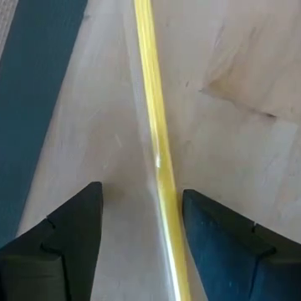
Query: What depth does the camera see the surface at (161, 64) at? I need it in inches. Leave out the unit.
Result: 4.2
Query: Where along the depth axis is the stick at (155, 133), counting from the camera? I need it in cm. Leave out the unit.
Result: 10.7
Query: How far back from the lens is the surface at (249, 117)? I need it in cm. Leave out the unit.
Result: 11.3
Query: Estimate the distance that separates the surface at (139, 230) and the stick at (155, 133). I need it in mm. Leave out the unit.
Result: 39
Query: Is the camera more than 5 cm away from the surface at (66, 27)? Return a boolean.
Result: True
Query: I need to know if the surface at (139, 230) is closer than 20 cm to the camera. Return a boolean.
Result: True
